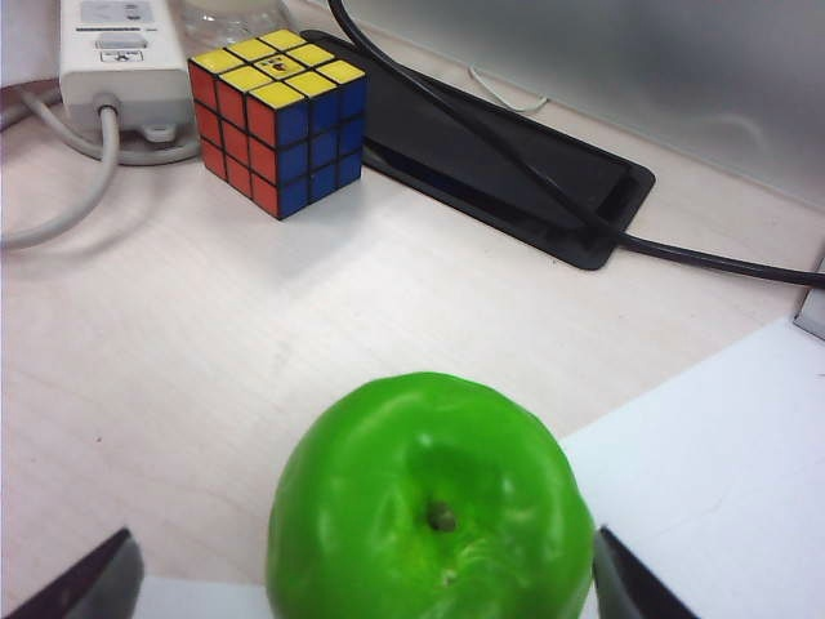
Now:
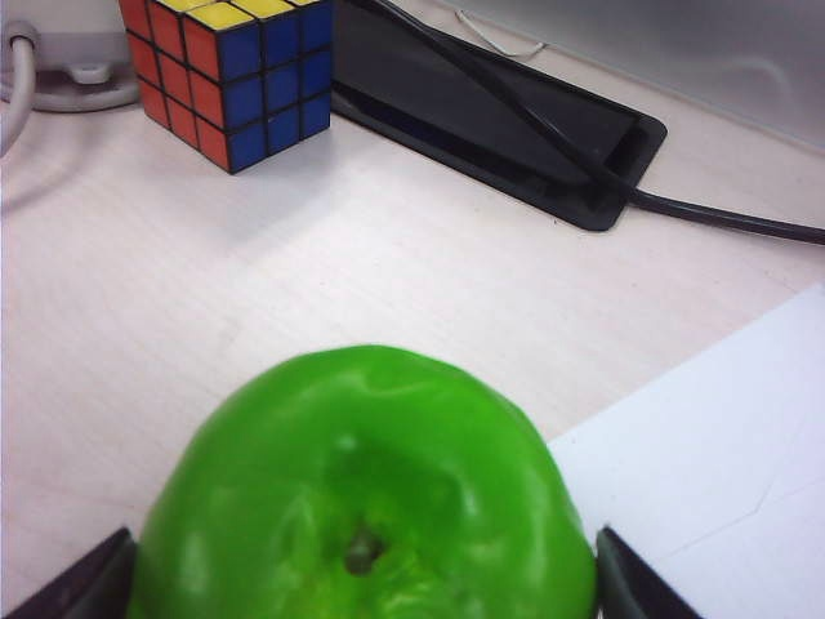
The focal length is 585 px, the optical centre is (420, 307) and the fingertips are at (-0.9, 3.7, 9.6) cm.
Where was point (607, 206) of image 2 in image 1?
[599, 248]
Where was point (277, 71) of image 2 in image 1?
[321, 136]
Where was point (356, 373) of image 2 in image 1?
[418, 393]
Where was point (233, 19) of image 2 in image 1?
[289, 99]
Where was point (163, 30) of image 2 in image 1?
[228, 104]
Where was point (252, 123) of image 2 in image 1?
[298, 178]
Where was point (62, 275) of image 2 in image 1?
[145, 306]
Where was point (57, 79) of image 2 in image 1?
[131, 137]
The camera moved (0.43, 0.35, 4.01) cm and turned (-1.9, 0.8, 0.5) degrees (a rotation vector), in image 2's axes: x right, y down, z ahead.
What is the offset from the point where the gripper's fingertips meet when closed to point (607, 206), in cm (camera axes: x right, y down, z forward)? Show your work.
In image 1: (599, 248)
Lens distortion: small
With the camera's turn undone = (599, 248) rotated by (1.9, -0.8, -0.5) degrees = (590, 227)
Parallax in y = 227 - 206 = 21 px
Pixels from centre = 227 - 307 = -80 px
Depth = (focal length * move down - pixels from centre * move ahead) / parallax = (585 * 0.35 - (-80) * 4.01) / 21 = (204.75 - (-320.8)) / 21 = 525.55 / 21 = 25.0 cm
Right of the camera = (x - centre x) * depth / focal length = (607 - 420) * 25.0 / 585 = 8.0 cm
Down from the camera = (y - centre y) * depth / focal length = (206 - 307) * 25.0 / 585 = -4.3 cm
Offset = (right, down, depth) - fingertips = (8.0, -4.3, 25.0) - (-0.9, 3.7, 9.6) = (8.9, -8.0, 15.4) cm
Between the fingers? no
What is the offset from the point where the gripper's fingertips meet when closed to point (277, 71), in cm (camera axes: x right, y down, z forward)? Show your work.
In image 1: (321, 136)
Lens distortion: small
With the camera's turn undone = (321, 136) rotated by (1.9, -0.8, -0.5) degrees = (310, 115)
Parallax in y = 115 - 71 = 44 px
Pixels from centre = 115 - 307 = -192 px
Depth = (focal length * move down - pixels from centre * move ahead) / parallax = (585 * 0.35 - (-192) * 4.01) / 44 = (204.75 - (-769.92)) / 44 = 974.67 / 44 = 22.2 cm
Right of the camera = (x - centre x) * depth / focal length = (277 - 420) * 22.2 / 585 = -5.4 cm
Down from the camera = (y - centre y) * depth / focal length = (71 - 307) * 22.2 / 585 = -9.0 cm
Offset = (right, down, depth) - fingertips = (-5.4, -9.0, 22.2) - (-0.9, 3.7, 9.6) = (-4.5, -12.7, 12.6) cm
Between the fingers? no
